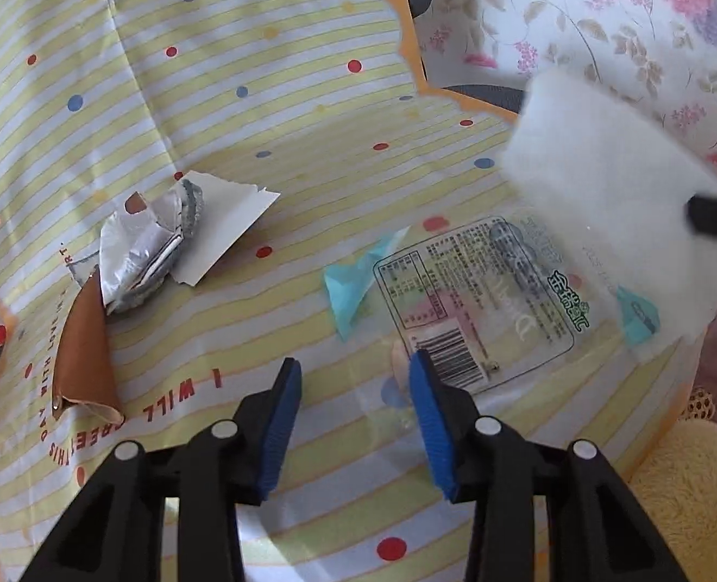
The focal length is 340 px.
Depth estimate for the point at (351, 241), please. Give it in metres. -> approximately 0.181 metres
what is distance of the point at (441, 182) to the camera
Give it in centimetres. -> approximately 20.8 centimetres
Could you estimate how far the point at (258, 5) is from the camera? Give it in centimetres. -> approximately 21.9 centimetres
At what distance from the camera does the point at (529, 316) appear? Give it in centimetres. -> approximately 13.4 centimetres
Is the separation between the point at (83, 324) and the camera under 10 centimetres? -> nope
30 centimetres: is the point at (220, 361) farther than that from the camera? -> nope
